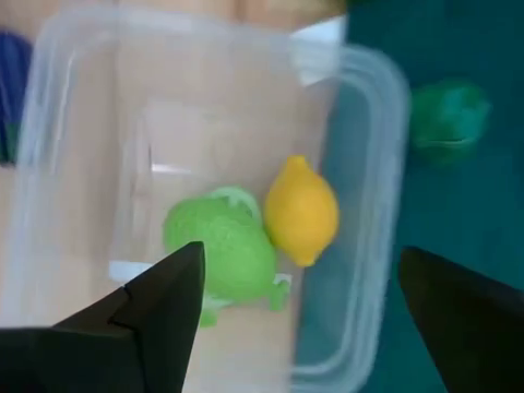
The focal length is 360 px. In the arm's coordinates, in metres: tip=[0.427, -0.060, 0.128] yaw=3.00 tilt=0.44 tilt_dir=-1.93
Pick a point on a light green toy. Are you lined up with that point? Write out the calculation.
Light green toy: pixel (221, 257)
Where the gripper would land: (270, 243)
Offset right in the image ≈ -0.026 m
Offset up in the image ≈ -0.006 m
Image right, in the arm's axes = (cos(yaw), sin(yaw)) = (cos(3.00), sin(3.00)) = (-0.990, 0.141)
Image up, in the arm's axes = (-sin(yaw), cos(yaw)) = (-0.141, -0.990)
Move = offset right × image right + offset up × image up = -0.026 × (-0.990, 0.141) + (-0.006) × (-0.141, -0.990) = (0.027, 0.002) m
Goal = tip + move = (0.427, -0.060) + (0.027, 0.002) = (0.454, -0.058) m
Distance to move = √(0.027² + 0.002²) = 0.027 m
Lined up (within 0.02 m)? 0.027 ≥ 0.02, so no
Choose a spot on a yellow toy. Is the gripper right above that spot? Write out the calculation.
Yellow toy: pixel (301, 211)
Where the gripper would land: (270, 243)
Offset right in the image ≈ 0.017 m
Offset up in the image ≈ 0.018 m
Image right, in the arm's axes = (cos(yaw), sin(yaw)) = (cos(3.00), sin(3.00)) = (-0.990, 0.141)
Image up, in the arm's axes = (-sin(yaw), cos(yaw)) = (-0.141, -0.990)
Move = offset right × image right + offset up × image up = 0.017 × (-0.990, 0.141) + 0.018 × (-0.141, -0.990) = (-0.019, -0.015) m
Goal = tip + move = (0.427, -0.060) + (-0.019, -0.015) = (0.408, -0.075) m
Distance to move = √((-0.019)² + (-0.015)²) = 0.024 m
Lined up (within 0.02 m)? 0.024 ≥ 0.02, so no
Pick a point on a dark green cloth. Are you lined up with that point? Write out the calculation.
Dark green cloth: pixel (488, 218)
Where the gripper would land: (270, 243)
Offset right in the image ≈ 0.156 m
Offset up in the image ≈ 0.014 m
Image right, in the arm's axes = (cos(yaw), sin(yaw)) = (cos(3.00), sin(3.00)) = (-0.990, 0.141)
Image up, in the arm's axes = (-sin(yaw), cos(yaw)) = (-0.141, -0.990)
Move = offset right × image right + offset up × image up = 0.156 × (-0.990, 0.141) + 0.014 × (-0.141, -0.990) = (-0.156, 0.008) m
Goal = tip + move = (0.427, -0.060) + (-0.156, 0.008) = (0.271, -0.052) m
Distance to move = √((-0.156)² + 0.008²) = 0.156 m
Lined up (within 0.02 m)? 0.156 ≥ 0.02, so no
